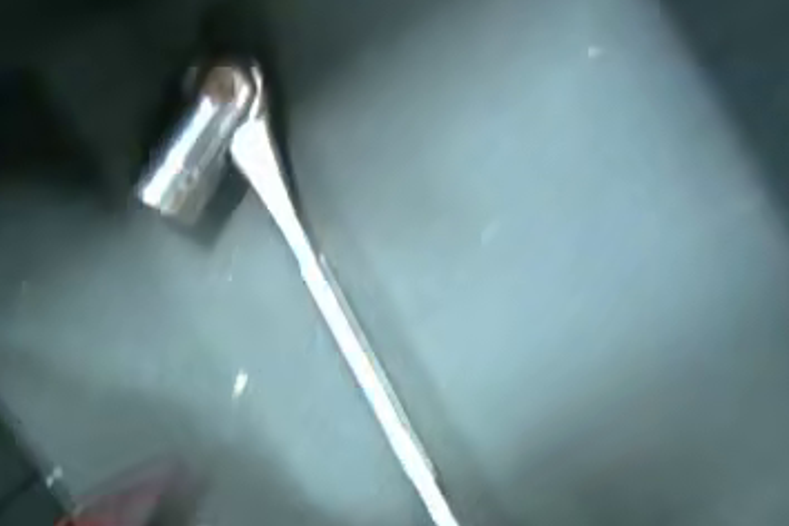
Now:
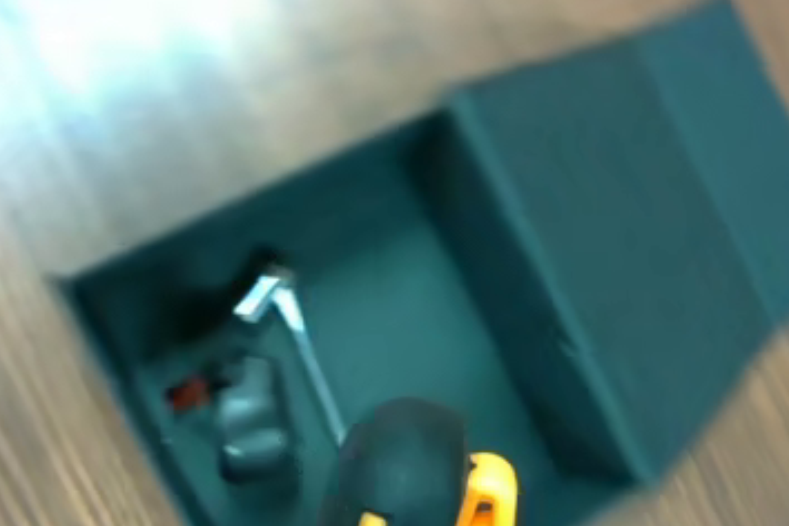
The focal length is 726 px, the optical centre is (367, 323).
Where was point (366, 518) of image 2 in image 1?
moved
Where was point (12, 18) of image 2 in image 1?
out of view
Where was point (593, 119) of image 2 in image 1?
out of view
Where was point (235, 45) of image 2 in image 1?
out of view
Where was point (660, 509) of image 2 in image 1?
out of view
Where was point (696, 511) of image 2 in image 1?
out of view
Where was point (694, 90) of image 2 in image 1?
out of view
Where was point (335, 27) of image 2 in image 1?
out of view
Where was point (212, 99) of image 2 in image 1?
out of view
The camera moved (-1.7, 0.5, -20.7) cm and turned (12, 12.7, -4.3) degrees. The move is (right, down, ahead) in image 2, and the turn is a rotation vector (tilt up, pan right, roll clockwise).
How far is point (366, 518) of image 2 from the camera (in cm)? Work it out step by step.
Same point in image 1: it moved, so can't triangulate
Depth: about 7.2 cm
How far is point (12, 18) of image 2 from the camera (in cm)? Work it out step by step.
Same point in image 1: out of view, so can't triangulate
Depth: about 34.5 cm
